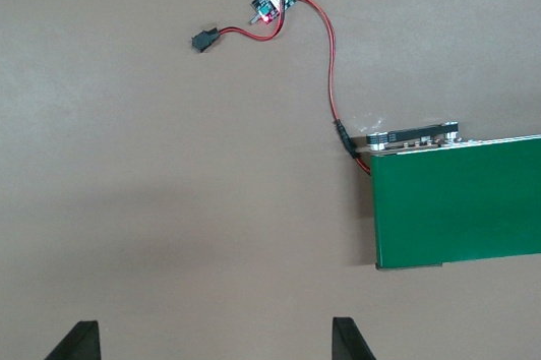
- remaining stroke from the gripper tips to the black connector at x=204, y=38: 383 mm
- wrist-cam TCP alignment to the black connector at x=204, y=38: left 42 mm; up 219 mm
